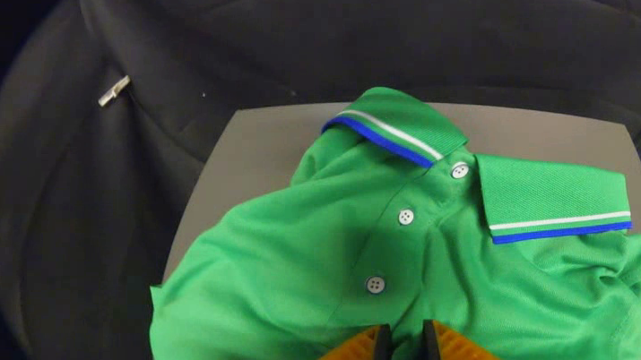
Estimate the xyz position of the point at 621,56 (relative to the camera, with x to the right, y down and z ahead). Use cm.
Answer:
(70.4, -41.6, 37.8)

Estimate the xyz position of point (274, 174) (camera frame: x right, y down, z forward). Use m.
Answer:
(-0.040, -0.006, 0.252)

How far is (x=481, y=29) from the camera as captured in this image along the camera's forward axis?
501 millimetres

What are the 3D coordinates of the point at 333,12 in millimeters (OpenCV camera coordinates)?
(-6, -420, 550)

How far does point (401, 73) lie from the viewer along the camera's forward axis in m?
0.68

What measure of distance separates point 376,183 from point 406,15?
0.57 m

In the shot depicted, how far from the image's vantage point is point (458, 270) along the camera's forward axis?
0.417ft

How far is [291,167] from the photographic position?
0.25m

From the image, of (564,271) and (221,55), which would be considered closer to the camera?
(564,271)

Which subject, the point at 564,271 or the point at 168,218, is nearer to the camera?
the point at 564,271

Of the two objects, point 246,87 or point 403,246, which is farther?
point 246,87

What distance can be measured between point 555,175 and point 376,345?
0.14m

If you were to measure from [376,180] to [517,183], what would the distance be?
0.08 metres

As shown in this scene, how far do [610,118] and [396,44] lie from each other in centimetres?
72.3

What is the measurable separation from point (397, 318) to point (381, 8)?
25.25 inches

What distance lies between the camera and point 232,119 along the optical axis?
327mm

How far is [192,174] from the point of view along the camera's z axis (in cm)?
99.7

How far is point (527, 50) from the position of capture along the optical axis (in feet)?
1.65

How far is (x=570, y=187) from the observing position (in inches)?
4.63

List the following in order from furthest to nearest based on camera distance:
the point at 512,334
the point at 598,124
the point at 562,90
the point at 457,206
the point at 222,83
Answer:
the point at 222,83 > the point at 562,90 > the point at 598,124 > the point at 457,206 > the point at 512,334

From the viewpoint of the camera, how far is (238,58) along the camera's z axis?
0.70 m

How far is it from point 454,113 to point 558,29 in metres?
0.55

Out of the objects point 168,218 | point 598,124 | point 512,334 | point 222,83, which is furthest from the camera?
point 168,218
